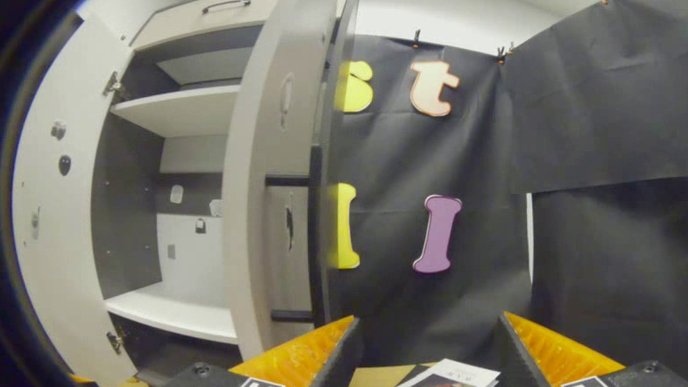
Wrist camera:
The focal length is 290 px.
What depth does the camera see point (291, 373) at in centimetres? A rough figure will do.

roughly 9 centimetres

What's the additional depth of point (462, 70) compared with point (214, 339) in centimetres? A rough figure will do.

roughly 65 centimetres

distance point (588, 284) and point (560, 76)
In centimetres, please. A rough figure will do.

roughly 76 centimetres

